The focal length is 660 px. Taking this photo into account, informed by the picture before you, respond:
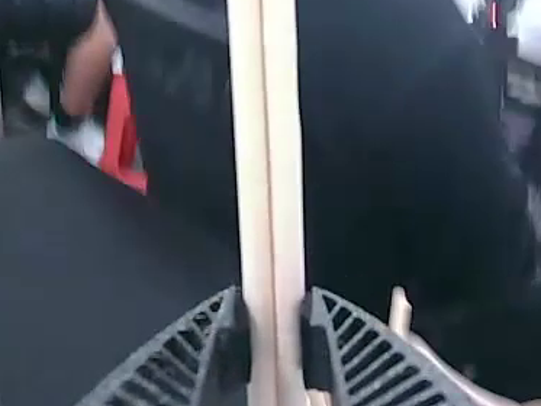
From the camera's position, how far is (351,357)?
0.347ft

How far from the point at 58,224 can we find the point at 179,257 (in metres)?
0.101

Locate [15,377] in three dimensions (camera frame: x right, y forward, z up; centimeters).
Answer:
(-15.4, 41.2, -10.6)

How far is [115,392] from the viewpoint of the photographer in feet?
0.320

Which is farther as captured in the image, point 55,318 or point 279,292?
point 55,318

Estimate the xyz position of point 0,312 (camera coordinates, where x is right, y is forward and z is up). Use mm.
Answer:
(-179, 454, -73)

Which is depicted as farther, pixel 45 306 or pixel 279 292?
pixel 45 306

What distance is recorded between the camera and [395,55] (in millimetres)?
444

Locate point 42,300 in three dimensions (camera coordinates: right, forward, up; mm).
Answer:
(-156, 467, -67)

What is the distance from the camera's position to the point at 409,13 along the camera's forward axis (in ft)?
1.454

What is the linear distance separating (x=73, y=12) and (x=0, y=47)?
0.194 m

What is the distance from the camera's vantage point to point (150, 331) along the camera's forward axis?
0.456 meters

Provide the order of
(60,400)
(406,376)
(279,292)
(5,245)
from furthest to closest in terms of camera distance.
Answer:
(5,245)
(60,400)
(279,292)
(406,376)

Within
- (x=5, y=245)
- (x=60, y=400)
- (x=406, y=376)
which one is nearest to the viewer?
(x=406, y=376)

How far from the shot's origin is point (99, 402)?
0.096 meters

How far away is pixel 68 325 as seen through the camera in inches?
17.77

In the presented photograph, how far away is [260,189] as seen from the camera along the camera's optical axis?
12.0cm

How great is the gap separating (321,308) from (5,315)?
38.4 centimetres

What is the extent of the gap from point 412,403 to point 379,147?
1.246 ft

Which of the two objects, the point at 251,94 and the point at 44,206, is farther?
the point at 44,206

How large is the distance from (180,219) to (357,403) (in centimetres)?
48.0

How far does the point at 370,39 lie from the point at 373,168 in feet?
0.299

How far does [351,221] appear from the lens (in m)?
0.498
